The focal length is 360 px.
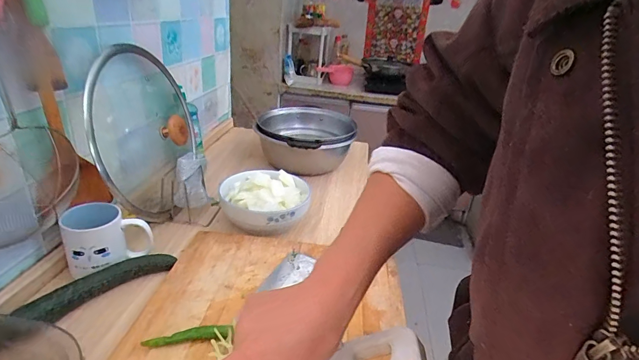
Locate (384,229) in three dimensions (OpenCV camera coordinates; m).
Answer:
(0.053, 0.040, 0.295)

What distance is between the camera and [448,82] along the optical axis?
0.28m

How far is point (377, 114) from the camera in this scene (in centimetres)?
192.1

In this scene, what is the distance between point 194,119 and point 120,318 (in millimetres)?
466

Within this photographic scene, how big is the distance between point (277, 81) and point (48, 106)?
5.051 ft

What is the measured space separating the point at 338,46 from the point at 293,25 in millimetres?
271

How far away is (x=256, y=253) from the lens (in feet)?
2.04

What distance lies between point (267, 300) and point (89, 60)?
1.654 feet

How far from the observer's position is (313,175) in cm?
94.9

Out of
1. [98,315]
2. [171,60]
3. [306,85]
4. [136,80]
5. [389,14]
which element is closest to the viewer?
[98,315]

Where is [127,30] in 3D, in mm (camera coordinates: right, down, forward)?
(-354, -276, 670)

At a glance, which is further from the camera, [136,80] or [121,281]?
[136,80]

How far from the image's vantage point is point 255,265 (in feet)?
1.94

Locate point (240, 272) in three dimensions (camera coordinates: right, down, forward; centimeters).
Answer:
(-12.5, 14.6, 57.5)

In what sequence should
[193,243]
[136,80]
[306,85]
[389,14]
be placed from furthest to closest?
[389,14] > [306,85] > [136,80] > [193,243]

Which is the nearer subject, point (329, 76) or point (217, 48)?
point (217, 48)

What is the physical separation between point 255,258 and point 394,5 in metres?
1.92

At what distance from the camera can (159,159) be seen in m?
0.81

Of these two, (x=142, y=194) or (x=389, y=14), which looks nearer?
(x=142, y=194)

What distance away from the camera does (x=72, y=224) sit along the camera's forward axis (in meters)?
0.55

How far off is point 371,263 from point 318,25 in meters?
1.78

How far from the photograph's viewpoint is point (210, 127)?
107.8 cm

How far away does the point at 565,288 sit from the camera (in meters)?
0.13
